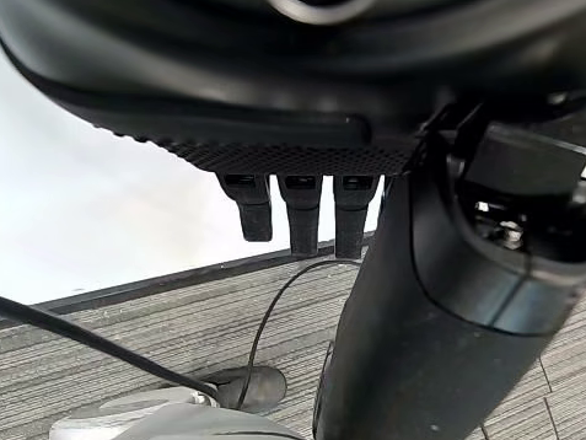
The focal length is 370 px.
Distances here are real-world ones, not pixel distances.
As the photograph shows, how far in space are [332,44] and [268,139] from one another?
0.019 meters

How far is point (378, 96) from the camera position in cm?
5.4

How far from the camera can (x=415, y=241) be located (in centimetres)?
6.1

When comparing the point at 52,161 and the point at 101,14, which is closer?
the point at 101,14

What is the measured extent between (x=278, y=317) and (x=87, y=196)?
0.335m

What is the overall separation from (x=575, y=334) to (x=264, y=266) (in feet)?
2.017

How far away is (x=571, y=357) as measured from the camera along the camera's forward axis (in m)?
0.652

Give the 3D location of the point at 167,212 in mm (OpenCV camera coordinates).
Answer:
(-141, -8, 445)

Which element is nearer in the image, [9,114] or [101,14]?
[101,14]

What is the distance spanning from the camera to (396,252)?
0.211ft

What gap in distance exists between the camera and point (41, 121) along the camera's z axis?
0.955ft

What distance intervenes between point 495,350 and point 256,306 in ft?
1.866

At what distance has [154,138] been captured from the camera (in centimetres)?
6.6

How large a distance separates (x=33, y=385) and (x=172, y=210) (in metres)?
0.364

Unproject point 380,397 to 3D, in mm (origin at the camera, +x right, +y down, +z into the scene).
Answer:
(19, 38, 77)

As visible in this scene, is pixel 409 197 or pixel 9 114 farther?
pixel 9 114

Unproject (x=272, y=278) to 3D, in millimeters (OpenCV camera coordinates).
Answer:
(-34, 98, 620)

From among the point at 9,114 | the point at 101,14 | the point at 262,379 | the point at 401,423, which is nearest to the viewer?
the point at 101,14

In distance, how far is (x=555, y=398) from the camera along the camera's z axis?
2.068 ft

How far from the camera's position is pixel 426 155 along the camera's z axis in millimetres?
60

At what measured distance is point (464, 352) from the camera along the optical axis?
0.201ft

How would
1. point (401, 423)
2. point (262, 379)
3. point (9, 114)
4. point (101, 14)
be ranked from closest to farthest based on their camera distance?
point (101, 14) → point (401, 423) → point (9, 114) → point (262, 379)
